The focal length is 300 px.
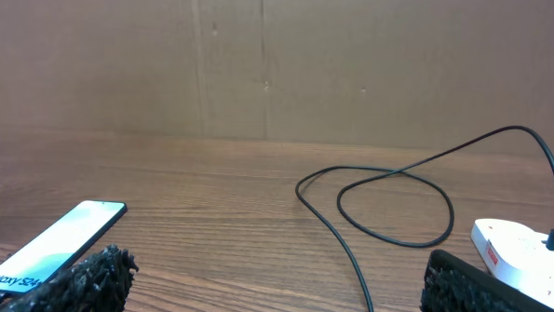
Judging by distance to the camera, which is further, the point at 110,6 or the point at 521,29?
the point at 110,6

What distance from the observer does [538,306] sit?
0.060 meters

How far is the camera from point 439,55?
1.685 ft

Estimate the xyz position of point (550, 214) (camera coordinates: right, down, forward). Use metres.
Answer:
(0.364, 0.078, 0.394)

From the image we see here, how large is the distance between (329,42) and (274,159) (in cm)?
23.7

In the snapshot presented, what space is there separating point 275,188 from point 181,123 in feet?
1.073

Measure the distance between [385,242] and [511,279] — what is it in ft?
0.407

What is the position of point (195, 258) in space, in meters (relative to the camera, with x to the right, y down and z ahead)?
(-0.094, 0.119, 0.351)

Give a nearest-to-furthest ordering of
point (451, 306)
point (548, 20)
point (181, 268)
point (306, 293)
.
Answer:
1. point (451, 306)
2. point (306, 293)
3. point (181, 268)
4. point (548, 20)

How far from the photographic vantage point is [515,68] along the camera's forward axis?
0.495 metres

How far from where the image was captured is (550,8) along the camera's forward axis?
1.485 feet

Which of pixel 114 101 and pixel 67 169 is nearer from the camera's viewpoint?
pixel 67 169

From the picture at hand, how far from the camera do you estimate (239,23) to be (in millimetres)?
566

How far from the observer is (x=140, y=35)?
2.037ft

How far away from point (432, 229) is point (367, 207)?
0.086 m

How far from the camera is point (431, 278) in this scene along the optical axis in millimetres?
92

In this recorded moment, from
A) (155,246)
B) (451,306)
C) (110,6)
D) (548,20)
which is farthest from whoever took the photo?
(110,6)

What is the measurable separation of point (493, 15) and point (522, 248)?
1.276 ft

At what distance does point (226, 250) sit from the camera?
36.0 centimetres

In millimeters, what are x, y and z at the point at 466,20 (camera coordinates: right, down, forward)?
(311, -221, 484)

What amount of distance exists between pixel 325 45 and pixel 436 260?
517 millimetres

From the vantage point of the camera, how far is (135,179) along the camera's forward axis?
0.522m
